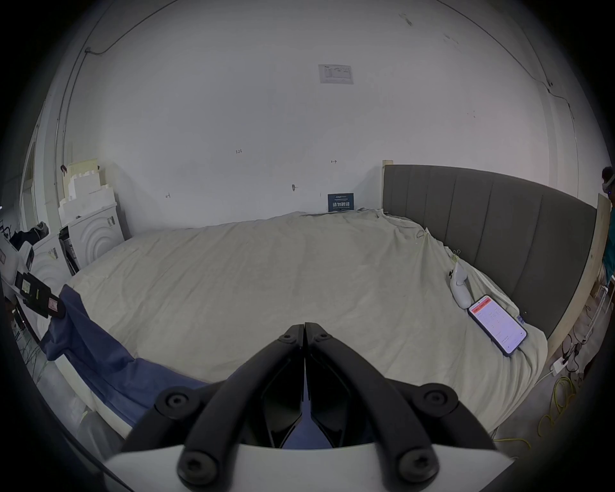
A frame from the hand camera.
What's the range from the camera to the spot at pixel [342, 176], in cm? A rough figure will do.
113 centimeters

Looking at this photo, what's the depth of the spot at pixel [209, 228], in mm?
1043 millimeters

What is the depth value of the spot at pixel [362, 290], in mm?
419 millimeters

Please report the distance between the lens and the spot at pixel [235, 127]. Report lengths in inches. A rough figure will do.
38 inches

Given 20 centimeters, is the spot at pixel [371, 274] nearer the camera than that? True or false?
False

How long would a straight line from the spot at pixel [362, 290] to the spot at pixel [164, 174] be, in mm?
1511 millimeters

